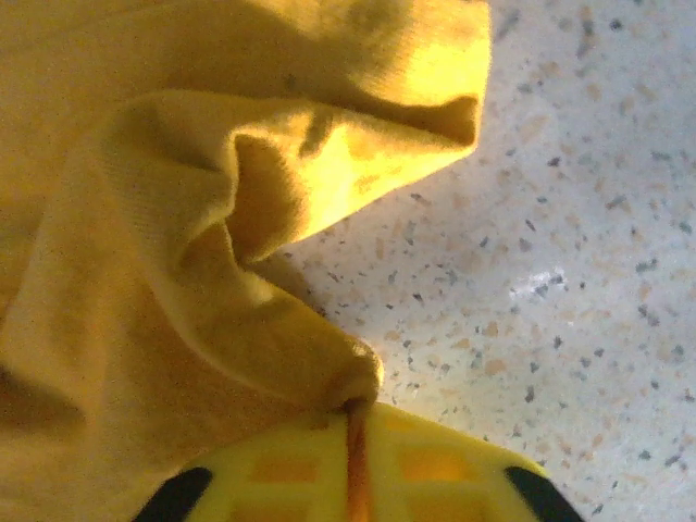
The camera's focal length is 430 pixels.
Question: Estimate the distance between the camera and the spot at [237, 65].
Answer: 7.0 cm

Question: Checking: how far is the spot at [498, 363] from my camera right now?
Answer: 8.8 cm

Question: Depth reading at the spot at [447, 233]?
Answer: 8.0 cm

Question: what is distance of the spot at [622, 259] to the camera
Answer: 7.9 cm

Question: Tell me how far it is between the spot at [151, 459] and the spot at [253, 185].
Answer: 6.6 cm

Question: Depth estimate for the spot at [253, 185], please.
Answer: 7.2 cm

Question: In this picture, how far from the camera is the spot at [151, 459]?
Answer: 9.2 cm

